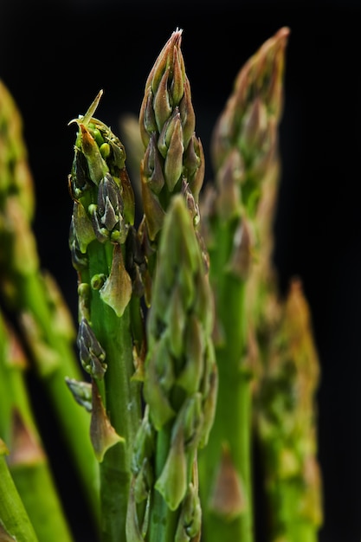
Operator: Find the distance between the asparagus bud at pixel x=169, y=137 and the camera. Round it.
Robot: 22 cm.
